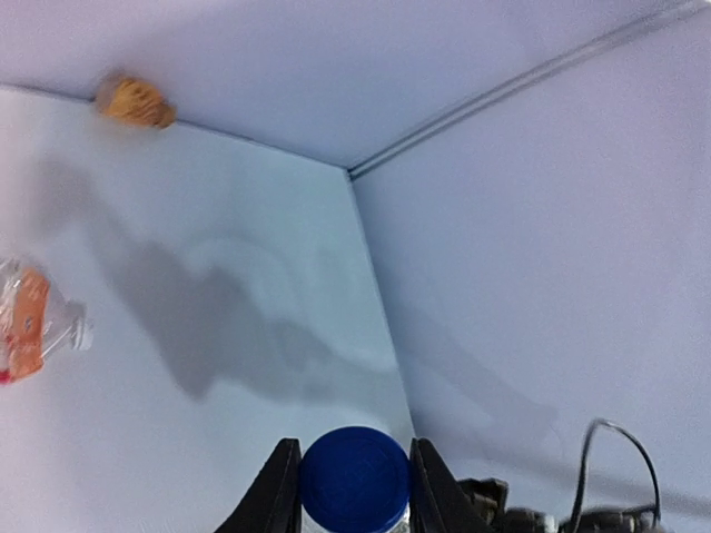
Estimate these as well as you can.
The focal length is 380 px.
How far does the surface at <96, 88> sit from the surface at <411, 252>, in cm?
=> 67.0 cm
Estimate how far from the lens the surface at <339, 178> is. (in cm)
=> 82.8 cm
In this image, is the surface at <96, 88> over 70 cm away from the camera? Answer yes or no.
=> no
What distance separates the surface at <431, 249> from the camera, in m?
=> 0.788 m
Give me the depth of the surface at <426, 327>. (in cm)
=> 78.8 cm
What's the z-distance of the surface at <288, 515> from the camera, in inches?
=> 3.1 in
